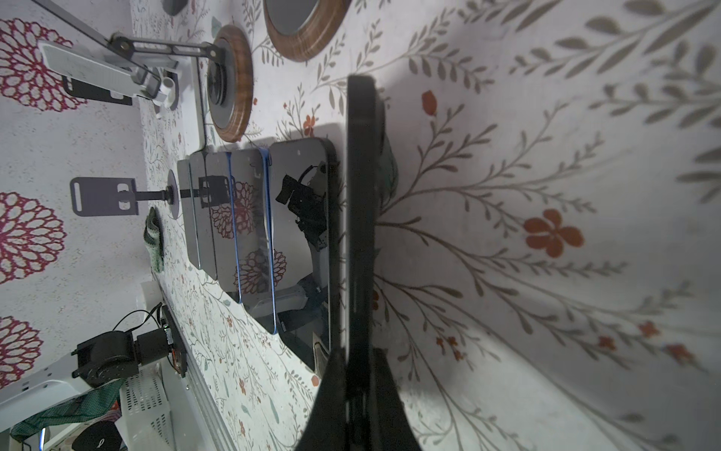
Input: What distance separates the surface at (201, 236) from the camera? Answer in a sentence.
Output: It's about 33.4 cm away.
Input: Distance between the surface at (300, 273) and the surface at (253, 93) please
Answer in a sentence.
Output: The distance is about 14.6 cm.
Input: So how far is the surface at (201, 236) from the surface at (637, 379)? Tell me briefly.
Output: Best guess: 39.0 cm.
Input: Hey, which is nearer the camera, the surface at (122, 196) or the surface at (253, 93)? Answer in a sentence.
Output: The surface at (253, 93) is in front.
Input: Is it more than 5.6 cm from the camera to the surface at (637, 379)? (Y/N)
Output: Y.
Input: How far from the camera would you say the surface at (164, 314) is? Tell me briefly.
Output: About 62.3 cm.
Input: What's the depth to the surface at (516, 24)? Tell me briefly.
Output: Around 8.2 cm.
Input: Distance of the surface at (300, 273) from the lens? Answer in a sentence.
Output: I'd estimate 17.2 cm.
